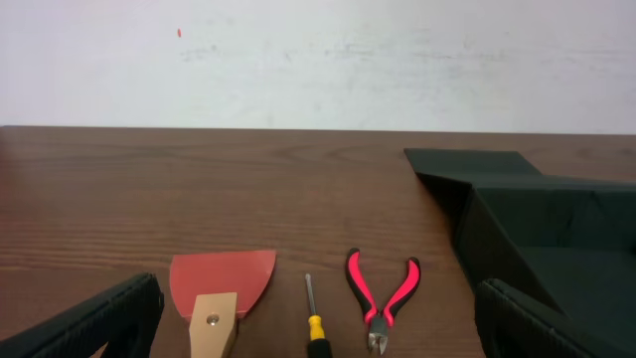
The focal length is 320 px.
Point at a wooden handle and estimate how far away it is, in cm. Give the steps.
Pixel: (213, 322)
Edge pixels: (190, 324), (236, 325)
Apparent size = √((236 - 190)² + (325 - 324)²) = 46 px
Real size ≈ 3.5 cm
Distance = focal length × real size / apparent size = 320 × 3.5 / 46 = 24.3 cm
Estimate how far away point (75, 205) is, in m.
0.41
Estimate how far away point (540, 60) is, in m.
0.61
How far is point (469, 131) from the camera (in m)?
0.66
